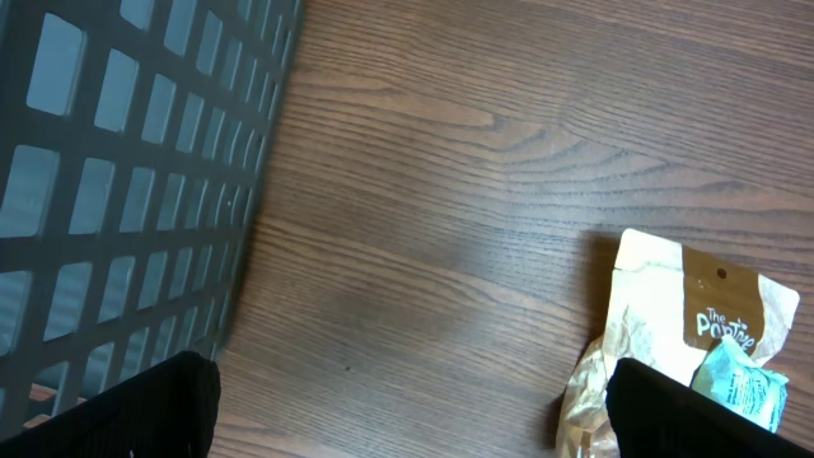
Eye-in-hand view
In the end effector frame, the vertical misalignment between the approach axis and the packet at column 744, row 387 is 11 cm down.
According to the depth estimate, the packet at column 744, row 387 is 24 cm from the camera.
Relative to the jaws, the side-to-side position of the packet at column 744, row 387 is 19 cm right.
